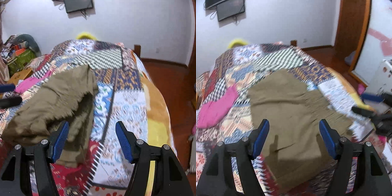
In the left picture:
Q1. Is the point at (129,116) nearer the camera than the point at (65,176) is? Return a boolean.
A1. false

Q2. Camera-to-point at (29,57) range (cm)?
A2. 127.4 cm

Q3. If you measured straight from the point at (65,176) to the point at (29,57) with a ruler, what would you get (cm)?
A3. 186.5 cm

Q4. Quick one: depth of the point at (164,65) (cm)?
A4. 145.2 cm

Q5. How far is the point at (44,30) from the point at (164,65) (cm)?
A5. 228.4 cm

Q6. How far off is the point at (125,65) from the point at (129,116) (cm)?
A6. 25.8 cm

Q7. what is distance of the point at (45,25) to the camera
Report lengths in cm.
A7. 106.9 cm

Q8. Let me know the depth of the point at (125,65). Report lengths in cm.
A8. 40.5 cm

